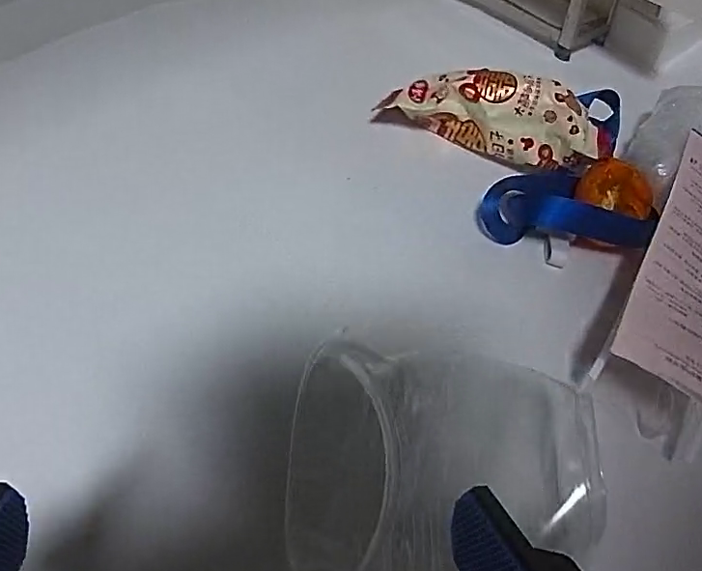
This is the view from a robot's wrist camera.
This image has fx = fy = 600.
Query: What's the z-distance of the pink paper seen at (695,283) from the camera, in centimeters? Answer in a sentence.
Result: Relative to the camera, the pink paper seen at (695,283) sits at a depth of 22.7 cm.
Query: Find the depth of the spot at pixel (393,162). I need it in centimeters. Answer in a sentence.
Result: From the viewpoint of this photo, the spot at pixel (393,162) is 28.8 cm away.
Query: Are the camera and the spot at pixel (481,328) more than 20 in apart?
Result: no
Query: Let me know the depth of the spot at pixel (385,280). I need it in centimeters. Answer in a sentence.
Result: Relative to the camera, the spot at pixel (385,280) sits at a depth of 23.8 cm.
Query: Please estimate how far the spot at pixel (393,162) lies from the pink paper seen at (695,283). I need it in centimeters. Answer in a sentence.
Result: The segment joining the spot at pixel (393,162) and the pink paper seen at (695,283) has a length of 15.4 cm.
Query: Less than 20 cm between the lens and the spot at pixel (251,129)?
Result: no
